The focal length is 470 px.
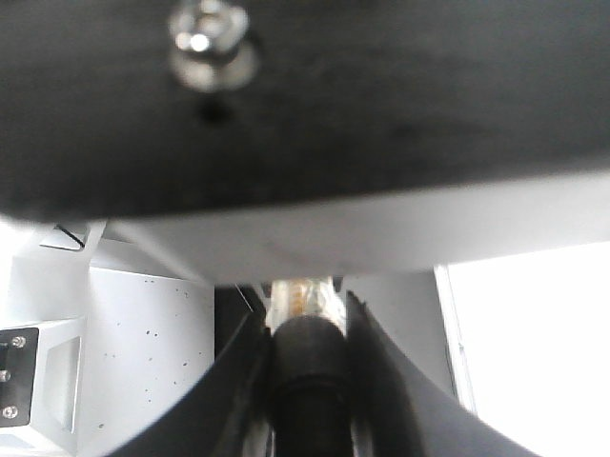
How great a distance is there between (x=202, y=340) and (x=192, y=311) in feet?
0.203

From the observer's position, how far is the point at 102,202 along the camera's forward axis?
0.216 ft

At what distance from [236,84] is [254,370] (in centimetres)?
5.1

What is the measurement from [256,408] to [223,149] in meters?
0.040

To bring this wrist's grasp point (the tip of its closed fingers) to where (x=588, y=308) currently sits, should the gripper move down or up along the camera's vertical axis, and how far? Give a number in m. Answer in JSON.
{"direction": "down", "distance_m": 0.033}

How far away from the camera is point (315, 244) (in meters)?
0.073

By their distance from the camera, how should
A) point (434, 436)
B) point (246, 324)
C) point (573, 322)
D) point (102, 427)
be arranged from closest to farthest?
point (434, 436)
point (246, 324)
point (573, 322)
point (102, 427)

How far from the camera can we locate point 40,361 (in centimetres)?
37.1

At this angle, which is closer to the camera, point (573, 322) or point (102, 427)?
point (573, 322)

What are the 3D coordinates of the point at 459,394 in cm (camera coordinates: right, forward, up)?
(13.9, 41.9, -15.7)

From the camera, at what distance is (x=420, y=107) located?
6.4cm

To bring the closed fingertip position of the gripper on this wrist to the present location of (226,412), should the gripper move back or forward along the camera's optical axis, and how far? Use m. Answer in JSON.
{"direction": "back", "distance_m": 0.045}

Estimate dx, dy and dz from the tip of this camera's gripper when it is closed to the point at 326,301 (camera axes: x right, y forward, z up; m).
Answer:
(0.004, 0.010, 0.009)

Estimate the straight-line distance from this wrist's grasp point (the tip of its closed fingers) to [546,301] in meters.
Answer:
0.312

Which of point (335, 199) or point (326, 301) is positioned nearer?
point (335, 199)

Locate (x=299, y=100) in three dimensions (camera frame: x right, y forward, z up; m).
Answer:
(0.000, 0.066, 0.017)

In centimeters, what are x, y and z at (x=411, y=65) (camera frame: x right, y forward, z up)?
(1.5, 6.5, 2.1)

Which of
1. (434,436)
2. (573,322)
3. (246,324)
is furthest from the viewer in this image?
(573,322)

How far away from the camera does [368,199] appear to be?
66 millimetres

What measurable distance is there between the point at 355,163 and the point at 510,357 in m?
0.380

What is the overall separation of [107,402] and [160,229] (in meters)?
0.613

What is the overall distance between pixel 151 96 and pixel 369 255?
1.62 inches

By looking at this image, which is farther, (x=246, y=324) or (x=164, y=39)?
(x=246, y=324)

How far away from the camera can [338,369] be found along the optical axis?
0.278ft

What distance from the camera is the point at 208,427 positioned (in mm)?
68

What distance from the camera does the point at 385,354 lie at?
8.9 centimetres

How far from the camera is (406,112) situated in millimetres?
65
